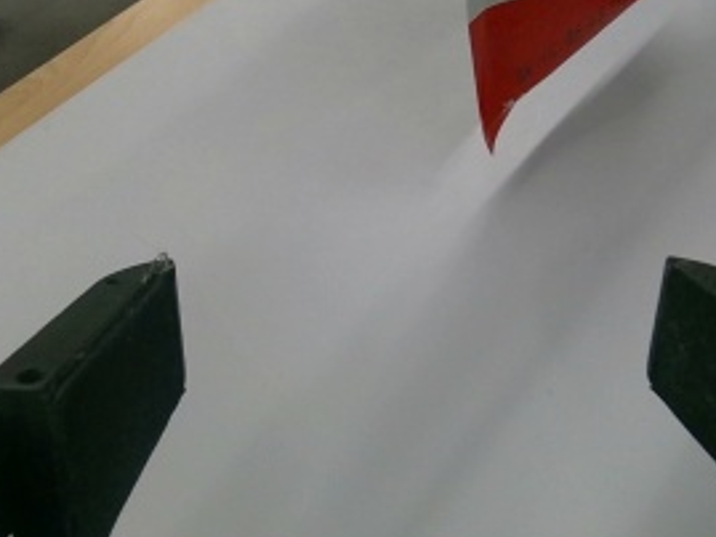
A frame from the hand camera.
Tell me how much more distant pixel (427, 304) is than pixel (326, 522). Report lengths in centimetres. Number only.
4.0
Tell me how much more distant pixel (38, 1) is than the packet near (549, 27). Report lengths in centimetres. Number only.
139.4
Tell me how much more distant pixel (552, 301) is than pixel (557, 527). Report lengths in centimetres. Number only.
4.4
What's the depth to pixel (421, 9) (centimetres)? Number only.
36.0
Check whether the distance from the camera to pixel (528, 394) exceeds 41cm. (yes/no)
no
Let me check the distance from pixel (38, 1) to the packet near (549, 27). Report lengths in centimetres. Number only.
183.3
